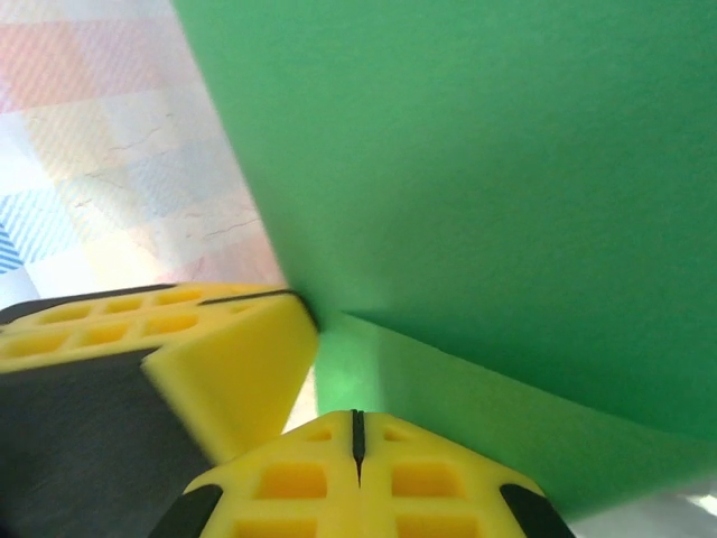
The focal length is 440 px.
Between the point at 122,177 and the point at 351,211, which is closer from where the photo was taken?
the point at 351,211

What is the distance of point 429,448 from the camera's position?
7.3cm

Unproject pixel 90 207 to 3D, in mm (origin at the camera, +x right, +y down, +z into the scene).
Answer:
(-124, -30, 207)

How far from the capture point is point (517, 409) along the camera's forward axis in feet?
0.231

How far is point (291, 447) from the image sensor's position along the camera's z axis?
7.4 cm

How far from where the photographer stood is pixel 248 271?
123mm

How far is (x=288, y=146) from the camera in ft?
0.289

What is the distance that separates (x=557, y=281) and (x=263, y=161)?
6.5 centimetres

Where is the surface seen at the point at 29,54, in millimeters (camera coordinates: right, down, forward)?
(-129, -86, 174)

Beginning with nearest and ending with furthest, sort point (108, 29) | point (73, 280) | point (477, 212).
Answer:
1. point (477, 212)
2. point (108, 29)
3. point (73, 280)

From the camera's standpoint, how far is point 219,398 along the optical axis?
0.262 feet

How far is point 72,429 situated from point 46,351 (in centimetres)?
2.2

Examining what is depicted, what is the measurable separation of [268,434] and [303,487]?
0.72 inches

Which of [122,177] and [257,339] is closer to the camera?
[257,339]

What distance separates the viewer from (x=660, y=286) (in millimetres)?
51

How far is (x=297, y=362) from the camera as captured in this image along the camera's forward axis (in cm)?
9.8

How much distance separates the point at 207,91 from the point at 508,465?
9.7cm

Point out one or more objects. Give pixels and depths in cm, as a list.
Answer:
- paper [482,191]: 6.3 cm
